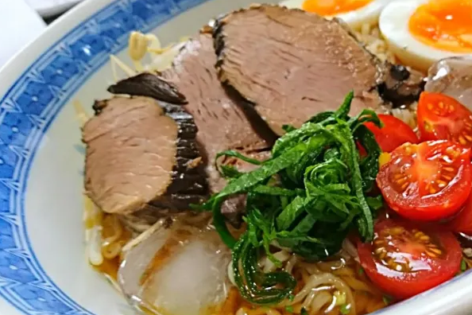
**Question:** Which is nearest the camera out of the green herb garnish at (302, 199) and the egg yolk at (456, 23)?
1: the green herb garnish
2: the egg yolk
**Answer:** 1

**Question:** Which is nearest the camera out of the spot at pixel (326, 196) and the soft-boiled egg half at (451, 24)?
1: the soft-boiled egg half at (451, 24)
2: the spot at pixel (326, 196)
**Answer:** 2

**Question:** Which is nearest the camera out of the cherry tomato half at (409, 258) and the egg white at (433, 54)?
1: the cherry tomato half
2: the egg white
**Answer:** 1

